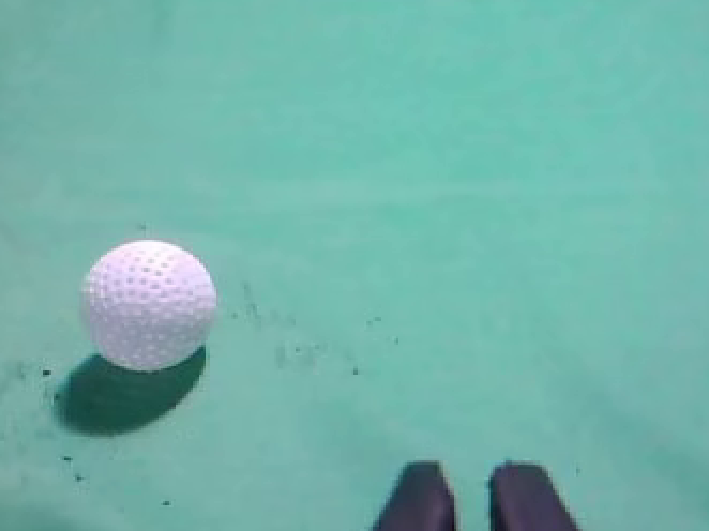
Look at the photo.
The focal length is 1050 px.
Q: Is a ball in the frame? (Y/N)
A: Y.
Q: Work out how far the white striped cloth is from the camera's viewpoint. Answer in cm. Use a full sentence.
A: I don't see a white striped cloth.
